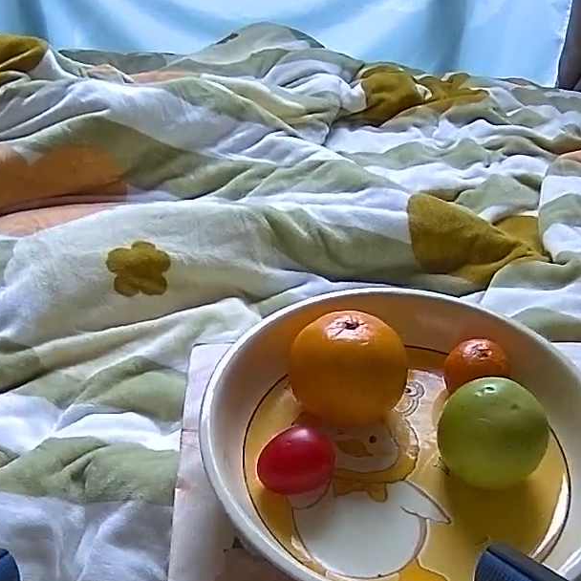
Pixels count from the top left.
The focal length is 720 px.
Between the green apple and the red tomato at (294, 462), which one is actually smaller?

The red tomato

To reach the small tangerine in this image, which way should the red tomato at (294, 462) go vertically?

Up

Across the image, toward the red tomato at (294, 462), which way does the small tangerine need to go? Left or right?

Left

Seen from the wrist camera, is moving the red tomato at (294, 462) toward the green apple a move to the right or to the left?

Right

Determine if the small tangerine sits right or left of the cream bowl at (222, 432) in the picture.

Right

